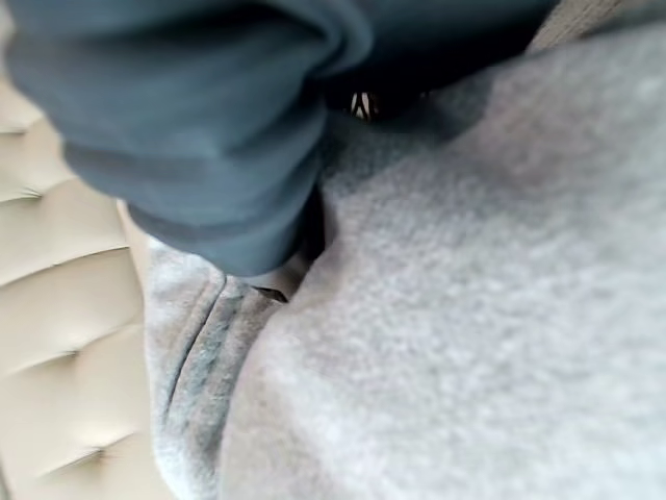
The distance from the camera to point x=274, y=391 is 10.3 cm.
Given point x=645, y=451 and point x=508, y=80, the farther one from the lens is point x=508, y=80.
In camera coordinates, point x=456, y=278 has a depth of 8.0 cm.
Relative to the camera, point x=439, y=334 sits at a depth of 8.0 cm.
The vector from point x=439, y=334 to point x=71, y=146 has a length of 10.1 cm.
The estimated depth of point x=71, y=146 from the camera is 8.0 cm.
